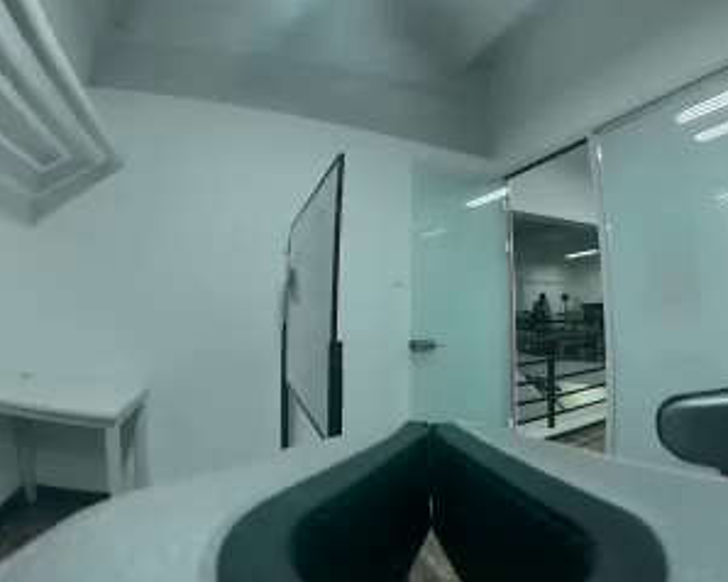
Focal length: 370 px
Q: quick q: point (653, 302) farther from cam than point (360, 226)?
A: no
Q: From where this photo was taken, how far away is point (120, 287)? (in m)
A: 2.10
Q: Camera distance of point (580, 125)? (in m)
A: 2.16
Q: Estimate depth: point (177, 152). (in m)
A: 2.21
Q: I'd like the distance from the camera to point (238, 133). (in m)
A: 2.33
